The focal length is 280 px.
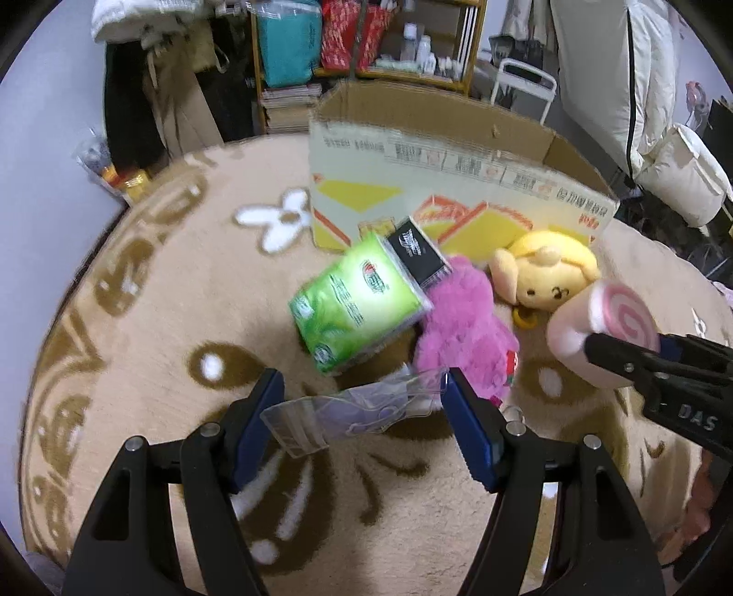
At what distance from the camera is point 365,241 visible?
15.7 centimetres

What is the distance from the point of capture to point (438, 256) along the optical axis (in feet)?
0.543

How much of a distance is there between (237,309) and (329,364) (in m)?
0.087

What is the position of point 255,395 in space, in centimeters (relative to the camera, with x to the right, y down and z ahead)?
(-3.7, 3.4, 9.0)

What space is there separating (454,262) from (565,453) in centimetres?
15.9

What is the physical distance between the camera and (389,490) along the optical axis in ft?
0.472

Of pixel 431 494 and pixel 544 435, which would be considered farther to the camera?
pixel 544 435

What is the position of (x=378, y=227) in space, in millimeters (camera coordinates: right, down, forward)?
(12, -53, 204)

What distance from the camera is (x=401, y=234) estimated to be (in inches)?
7.20

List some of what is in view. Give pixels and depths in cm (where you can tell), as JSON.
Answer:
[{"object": "crinkly clear plastic bag", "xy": [348, 413]}, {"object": "yellow plush dog", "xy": [545, 275], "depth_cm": 16.5}, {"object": "stiff cardboard box", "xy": [440, 184], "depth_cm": 16.6}, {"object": "shaggy beige rug", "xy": [151, 321], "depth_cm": 18.8}, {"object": "fluffy purple plush", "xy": [463, 330], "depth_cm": 16.0}, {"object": "glossy green tissue pack", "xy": [358, 303], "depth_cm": 15.3}]

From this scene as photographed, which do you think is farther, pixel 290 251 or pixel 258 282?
pixel 290 251

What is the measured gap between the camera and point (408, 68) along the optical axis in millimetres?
668

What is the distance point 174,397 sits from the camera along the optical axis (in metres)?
0.156

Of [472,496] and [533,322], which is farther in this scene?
[533,322]

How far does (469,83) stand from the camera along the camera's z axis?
66.1cm

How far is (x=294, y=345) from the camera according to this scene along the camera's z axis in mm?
184

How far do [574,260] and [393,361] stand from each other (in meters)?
0.151

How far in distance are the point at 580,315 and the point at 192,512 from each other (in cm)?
19.3
